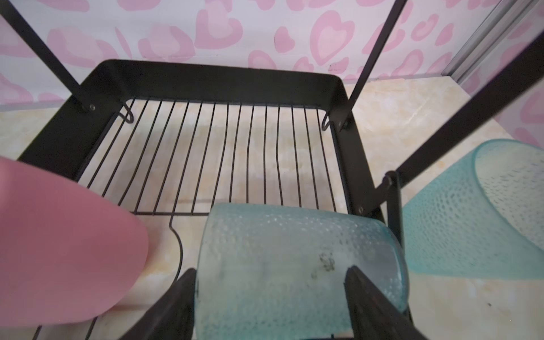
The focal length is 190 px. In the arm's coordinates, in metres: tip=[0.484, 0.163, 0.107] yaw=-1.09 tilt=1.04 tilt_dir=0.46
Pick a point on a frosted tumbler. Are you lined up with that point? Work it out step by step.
Frosted tumbler: pixel (475, 216)
Where the gripper would land if it went straight down: (265, 290)
Gap right in the image ≈ 0.122 m
Gap up in the image ≈ 0.030 m
Image right, in the arm's axes = (cos(yaw), sin(yaw)) = (cos(-1.09), sin(-1.09)) = (0.462, -0.887)
Image up, in the arm's axes = (-sin(yaw), cos(yaw)) = (0.887, 0.462)
Move = gap right × image right + gap up × image up = 0.122 × (0.462, -0.887) + 0.030 × (0.887, 0.462) = (0.083, -0.094) m
Goal = tip + move = (0.484, 0.163) + (0.083, -0.094) = (0.567, 0.069) m
Distance to move = √(0.083² + (-0.094)²) = 0.125 m
Lined up (within 0.02 m)? 0.125 ≥ 0.02, so no
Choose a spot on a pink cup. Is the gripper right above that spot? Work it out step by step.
Pink cup: pixel (74, 242)
Where the gripper would land if it went straight down: (265, 290)
Gap right in the image ≈ -0.101 m
Gap up in the image ≈ 0.016 m
Image right, in the arm's axes = (cos(yaw), sin(yaw)) = (cos(-1.09), sin(-1.09)) = (0.462, -0.887)
Image up, in the arm's axes = (-sin(yaw), cos(yaw)) = (0.887, 0.462)
Move = gap right × image right + gap up × image up = -0.101 × (0.462, -0.887) + 0.016 × (0.887, 0.462) = (-0.032, 0.097) m
Goal = tip + move = (0.484, 0.163) + (-0.032, 0.097) = (0.452, 0.260) m
Distance to move = √((-0.032)² + 0.097²) = 0.102 m
Lined up (within 0.02 m)? 0.102 ≥ 0.02, so no
